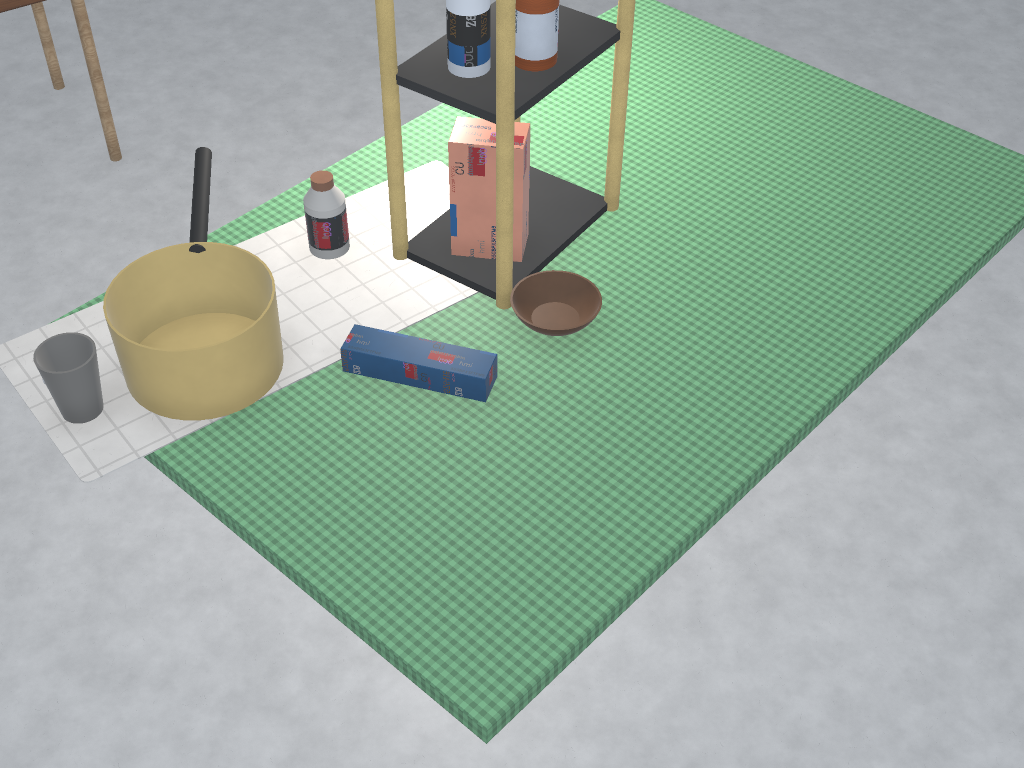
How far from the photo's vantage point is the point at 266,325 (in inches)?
59.53

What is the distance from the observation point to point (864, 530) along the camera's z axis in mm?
2259

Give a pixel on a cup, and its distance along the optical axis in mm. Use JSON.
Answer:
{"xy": [73, 385], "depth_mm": 1477}

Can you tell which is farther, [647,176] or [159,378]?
[647,176]

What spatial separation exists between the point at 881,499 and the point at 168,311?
1.322 m

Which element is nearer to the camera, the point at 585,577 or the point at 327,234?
the point at 585,577

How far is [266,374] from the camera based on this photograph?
155.2cm

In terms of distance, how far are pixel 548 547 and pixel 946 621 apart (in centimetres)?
100.9

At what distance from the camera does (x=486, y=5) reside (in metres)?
1.504

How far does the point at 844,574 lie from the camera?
2190 mm

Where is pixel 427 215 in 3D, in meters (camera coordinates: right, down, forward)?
(-0.120, -0.239, 1.828)

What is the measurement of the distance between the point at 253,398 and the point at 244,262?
175 millimetres

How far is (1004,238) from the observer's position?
5.946 ft

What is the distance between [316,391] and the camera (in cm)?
157.4

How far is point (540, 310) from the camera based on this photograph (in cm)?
168.0

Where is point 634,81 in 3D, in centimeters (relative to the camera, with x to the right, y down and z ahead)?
(19.9, -49.2, 209.5)

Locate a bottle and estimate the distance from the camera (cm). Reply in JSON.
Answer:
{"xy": [326, 217], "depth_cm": 170.6}

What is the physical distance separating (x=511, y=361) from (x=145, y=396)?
1.460ft

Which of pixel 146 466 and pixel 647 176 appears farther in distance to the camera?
pixel 146 466
